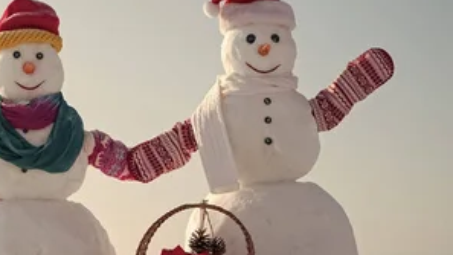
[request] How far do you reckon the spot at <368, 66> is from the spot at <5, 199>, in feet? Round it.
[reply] Roughly 4 ft.
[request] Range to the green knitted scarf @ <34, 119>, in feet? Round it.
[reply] Roughly 13 ft.
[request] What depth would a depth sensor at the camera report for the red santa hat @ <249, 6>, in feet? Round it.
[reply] Roughly 13 ft.
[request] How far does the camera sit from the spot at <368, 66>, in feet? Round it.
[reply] Roughly 13 ft.
